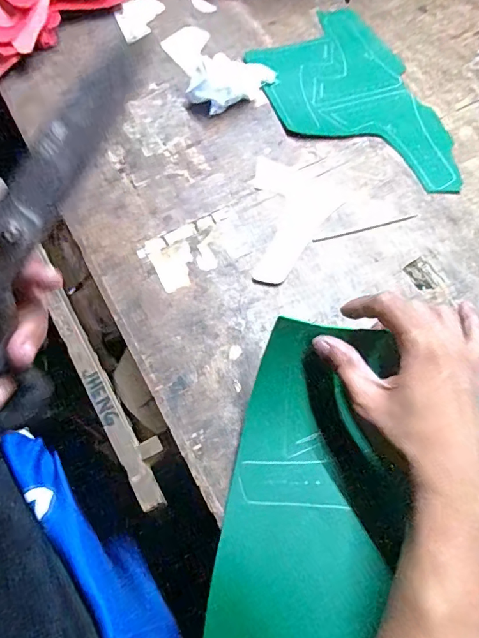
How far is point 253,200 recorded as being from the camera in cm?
45.6

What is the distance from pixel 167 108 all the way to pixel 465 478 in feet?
1.52

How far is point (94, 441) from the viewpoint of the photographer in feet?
1.57

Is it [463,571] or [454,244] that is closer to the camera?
[463,571]

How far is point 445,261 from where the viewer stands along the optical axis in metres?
0.41

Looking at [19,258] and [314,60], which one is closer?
[19,258]

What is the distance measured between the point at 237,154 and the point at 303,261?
0.485ft

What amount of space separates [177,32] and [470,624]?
640 mm

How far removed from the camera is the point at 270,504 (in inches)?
12.86

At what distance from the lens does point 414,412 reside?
27.4 cm

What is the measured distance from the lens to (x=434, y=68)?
0.53 meters

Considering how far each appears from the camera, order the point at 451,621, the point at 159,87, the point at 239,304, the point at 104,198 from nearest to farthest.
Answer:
1. the point at 451,621
2. the point at 239,304
3. the point at 104,198
4. the point at 159,87

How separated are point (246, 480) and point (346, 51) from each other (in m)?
0.49

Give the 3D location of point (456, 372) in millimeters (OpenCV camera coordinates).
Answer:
(136, 33, 281)

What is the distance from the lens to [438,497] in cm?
25.4

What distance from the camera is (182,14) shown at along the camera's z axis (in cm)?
58.5

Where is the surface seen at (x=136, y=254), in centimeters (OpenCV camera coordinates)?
(-9.6, -6.0, 43.0)

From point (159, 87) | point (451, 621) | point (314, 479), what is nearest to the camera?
point (451, 621)

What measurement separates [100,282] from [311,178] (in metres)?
0.23

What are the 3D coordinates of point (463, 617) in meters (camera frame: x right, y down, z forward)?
(0.119, 0.158, 0.233)

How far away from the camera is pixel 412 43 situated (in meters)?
0.55

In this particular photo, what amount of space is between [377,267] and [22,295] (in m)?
0.29

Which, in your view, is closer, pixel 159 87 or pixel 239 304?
pixel 239 304
